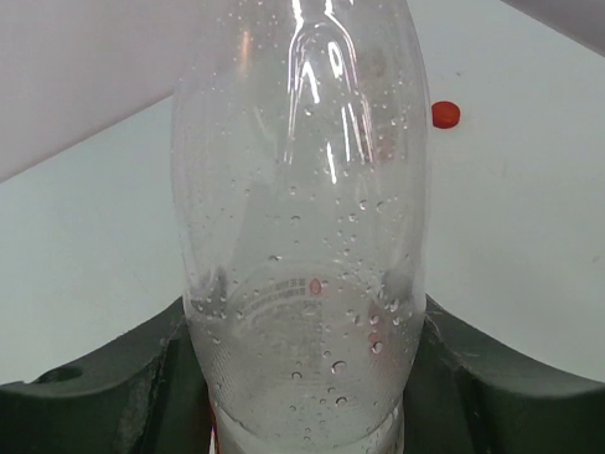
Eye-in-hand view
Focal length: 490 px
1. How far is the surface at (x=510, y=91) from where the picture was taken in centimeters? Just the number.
63.7
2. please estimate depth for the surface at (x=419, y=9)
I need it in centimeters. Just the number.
76.4
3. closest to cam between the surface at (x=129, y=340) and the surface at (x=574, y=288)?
surface at (x=129, y=340)
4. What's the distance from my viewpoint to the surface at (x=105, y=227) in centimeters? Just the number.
59.0
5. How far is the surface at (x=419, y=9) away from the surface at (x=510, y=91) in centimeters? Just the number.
22.8
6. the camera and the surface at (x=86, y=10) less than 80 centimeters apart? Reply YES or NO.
YES
